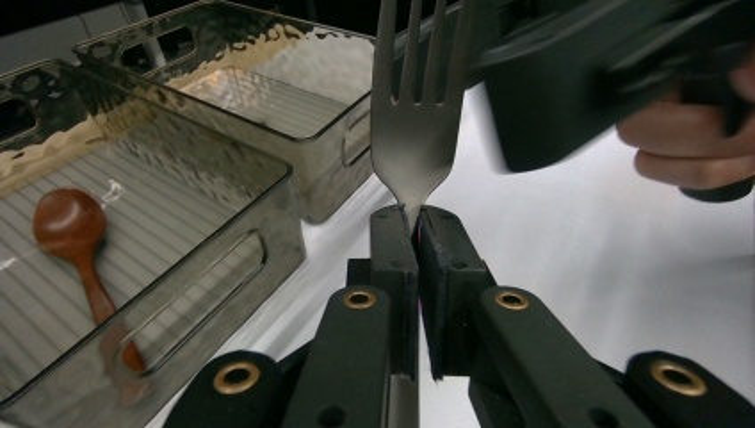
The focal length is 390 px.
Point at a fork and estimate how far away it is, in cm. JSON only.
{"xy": [415, 116], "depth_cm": 9.8}
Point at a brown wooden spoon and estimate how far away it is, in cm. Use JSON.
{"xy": [70, 214], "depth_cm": 26.0}
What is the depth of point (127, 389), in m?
0.169
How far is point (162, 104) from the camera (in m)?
0.284
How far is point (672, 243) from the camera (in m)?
0.276
